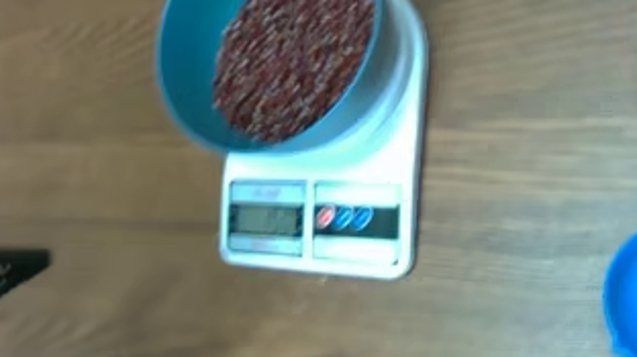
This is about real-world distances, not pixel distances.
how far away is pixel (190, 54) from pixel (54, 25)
27.4 centimetres
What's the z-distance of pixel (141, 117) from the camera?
59.6 centimetres
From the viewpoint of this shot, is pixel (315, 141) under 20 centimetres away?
No
